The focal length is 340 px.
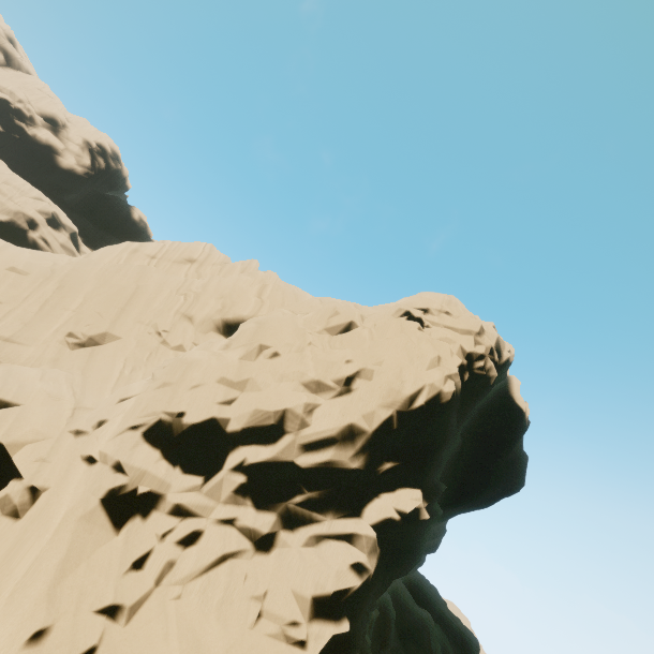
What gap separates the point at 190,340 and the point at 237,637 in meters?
14.4

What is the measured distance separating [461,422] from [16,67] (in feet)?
364

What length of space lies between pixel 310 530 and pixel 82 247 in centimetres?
7579

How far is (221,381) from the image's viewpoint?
13.0 metres

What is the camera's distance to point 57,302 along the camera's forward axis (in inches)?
748

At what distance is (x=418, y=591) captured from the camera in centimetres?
3712

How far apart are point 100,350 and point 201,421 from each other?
10.3m

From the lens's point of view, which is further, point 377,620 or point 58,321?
point 377,620

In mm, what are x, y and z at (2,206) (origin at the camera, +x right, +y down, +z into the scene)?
(-49243, -18293, 51204)

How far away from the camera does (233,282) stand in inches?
949

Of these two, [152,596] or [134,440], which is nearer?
[152,596]

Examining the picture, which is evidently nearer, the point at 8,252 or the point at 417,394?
the point at 417,394

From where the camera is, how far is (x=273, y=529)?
11.5 metres

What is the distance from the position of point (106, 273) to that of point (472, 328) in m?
24.0

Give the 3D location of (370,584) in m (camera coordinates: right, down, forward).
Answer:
(1.41, 8.40, 11.33)

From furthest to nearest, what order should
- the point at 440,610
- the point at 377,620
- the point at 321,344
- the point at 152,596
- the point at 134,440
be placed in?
the point at 440,610, the point at 377,620, the point at 321,344, the point at 134,440, the point at 152,596

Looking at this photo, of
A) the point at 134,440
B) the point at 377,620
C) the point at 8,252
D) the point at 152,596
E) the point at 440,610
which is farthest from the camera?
the point at 440,610

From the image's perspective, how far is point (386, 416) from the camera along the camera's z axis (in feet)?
40.5

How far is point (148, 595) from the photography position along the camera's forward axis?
10.0m

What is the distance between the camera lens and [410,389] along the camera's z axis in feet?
41.3

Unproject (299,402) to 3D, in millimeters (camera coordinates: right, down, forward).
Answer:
(-974, 2693, 12242)

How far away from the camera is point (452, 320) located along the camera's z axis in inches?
693

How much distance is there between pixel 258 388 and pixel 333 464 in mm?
3828
